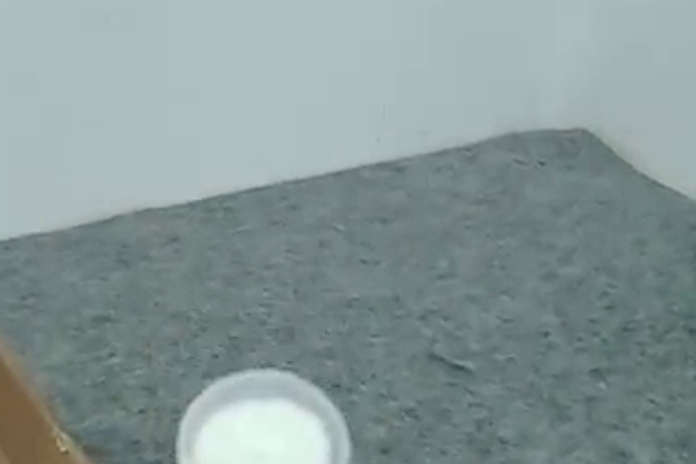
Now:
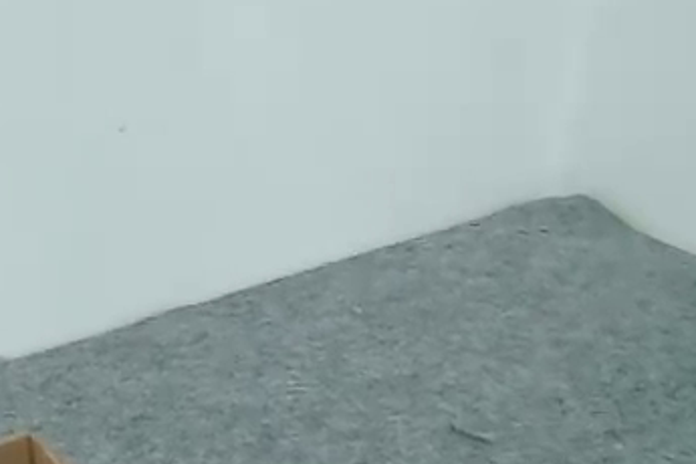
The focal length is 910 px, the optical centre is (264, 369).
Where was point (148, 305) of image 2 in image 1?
[116, 203]
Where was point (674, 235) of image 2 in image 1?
[672, 176]
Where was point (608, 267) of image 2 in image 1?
[603, 203]
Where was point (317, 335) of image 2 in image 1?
[295, 249]
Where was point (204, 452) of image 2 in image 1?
[167, 361]
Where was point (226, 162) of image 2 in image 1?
[211, 51]
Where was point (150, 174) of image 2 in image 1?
[127, 56]
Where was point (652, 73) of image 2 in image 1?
[668, 0]
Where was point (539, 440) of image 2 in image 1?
[521, 374]
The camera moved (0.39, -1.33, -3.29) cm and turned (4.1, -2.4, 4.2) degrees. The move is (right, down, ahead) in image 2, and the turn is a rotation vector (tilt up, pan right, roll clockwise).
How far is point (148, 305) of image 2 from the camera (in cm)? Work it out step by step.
Same point in image 1: (116, 203)
Lens distortion: small
Corrected for the turn = (116, 203) rotated by (-4.1, 2.4, -4.2) degrees = (147, 280)
Disparity in y = 280 - 305 = -25 px
Pixels from centre = 280 - 369 = -89 px
Depth = (focal length · move down - pixels from centre · move ahead) / disparity = (910 · (-1.33) - (-89) · (-3.29)) / (-25) = (-1210.3 - 292.81) / (-25) = -1503.11 / (-25) = 60.1 cm
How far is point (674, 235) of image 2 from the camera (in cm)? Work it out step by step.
Same point in image 1: (672, 176)
Lens distortion: small
Corrected for the turn = (672, 176) rotated by (-4.1, 2.4, -4.2) degrees = (700, 209)
Disparity in x = 700 - 674 = 26 px
Pixels from centre = 700 - 264 = 436 px
Depth = (focal length · move right - pixels from centre · move ahead) / disparity = (910 · 0.39 - 436 · (-3.29)) / 26 = (354.9 - (-1434.44)) / 26 = 1789.34 / 26 = 68.8 cm
